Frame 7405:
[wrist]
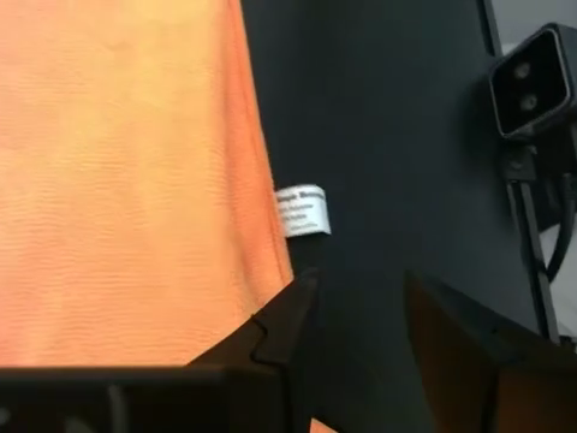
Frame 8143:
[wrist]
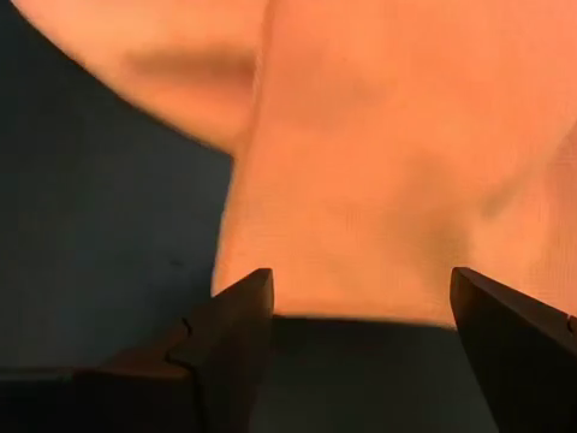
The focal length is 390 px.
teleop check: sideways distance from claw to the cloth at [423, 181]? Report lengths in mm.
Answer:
29 to the right
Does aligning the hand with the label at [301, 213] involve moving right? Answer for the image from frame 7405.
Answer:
No
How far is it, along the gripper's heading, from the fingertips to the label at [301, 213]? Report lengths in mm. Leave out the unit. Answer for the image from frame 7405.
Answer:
70
